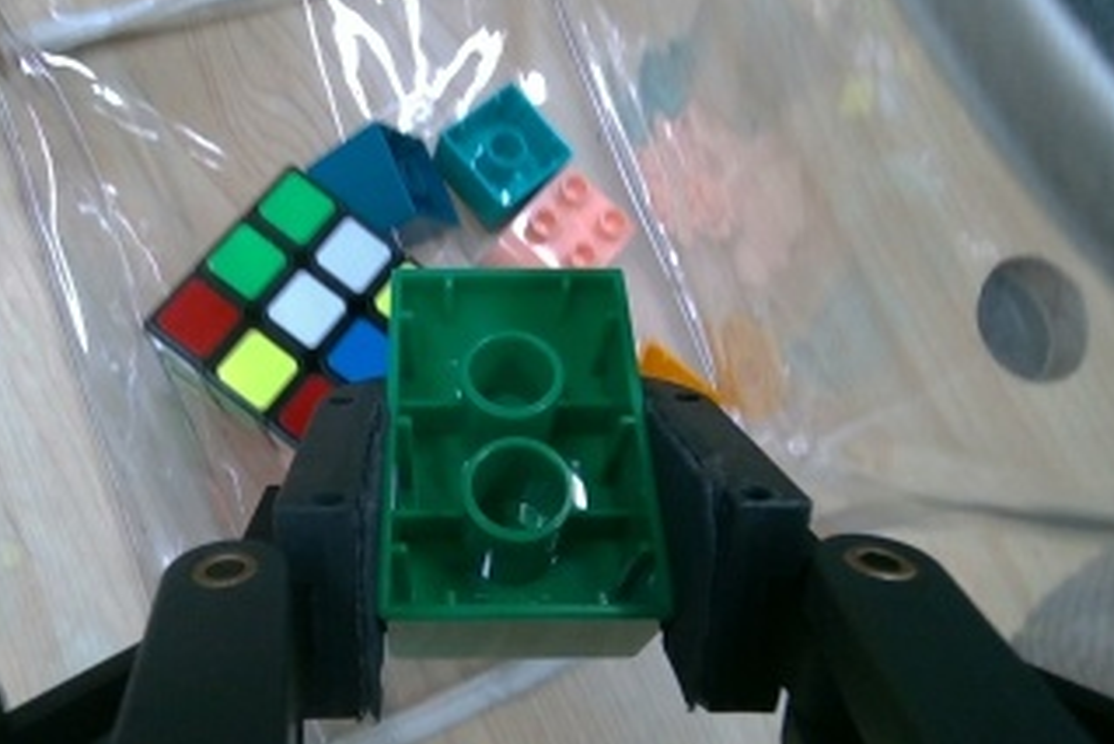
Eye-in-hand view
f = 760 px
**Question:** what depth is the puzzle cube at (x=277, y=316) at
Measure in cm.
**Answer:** 18.3 cm from the camera.

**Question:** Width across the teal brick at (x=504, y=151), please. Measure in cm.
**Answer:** Looks like 3.6 cm.

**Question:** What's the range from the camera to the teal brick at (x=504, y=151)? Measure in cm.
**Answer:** The teal brick at (x=504, y=151) sits about 24.5 cm away.

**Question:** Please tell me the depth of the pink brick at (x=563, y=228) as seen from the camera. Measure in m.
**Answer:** Close to 0.243 m.

